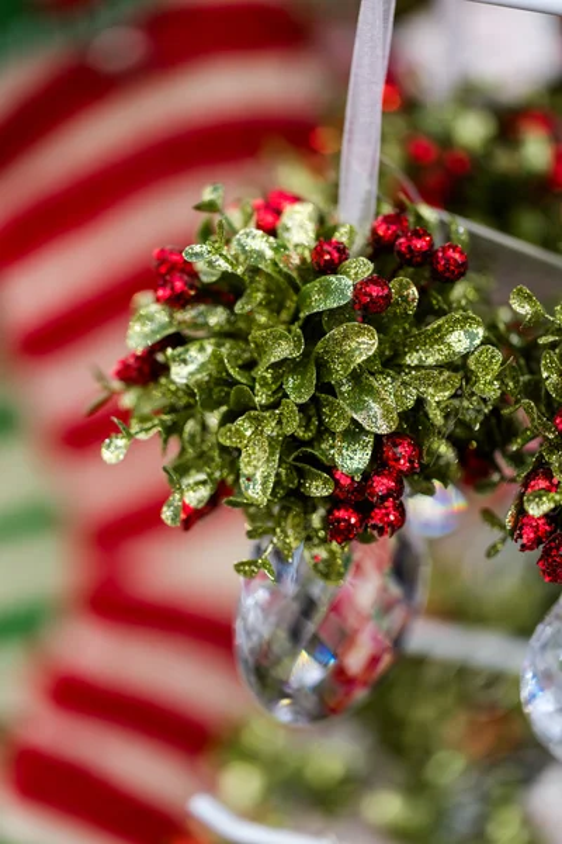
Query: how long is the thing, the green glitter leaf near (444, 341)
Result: I'd put the green glitter leaf near (444, 341) at 1.6cm.
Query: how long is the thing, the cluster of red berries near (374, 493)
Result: I'd put the cluster of red berries near (374, 493) at 2.4cm.
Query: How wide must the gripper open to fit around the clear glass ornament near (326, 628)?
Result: Maybe 3.7cm.
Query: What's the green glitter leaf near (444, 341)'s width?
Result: Roughly 0.8cm.
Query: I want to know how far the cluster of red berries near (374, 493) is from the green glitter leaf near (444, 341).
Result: Roughly 3.2cm in a straight line.
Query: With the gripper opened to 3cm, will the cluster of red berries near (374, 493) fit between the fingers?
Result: yes
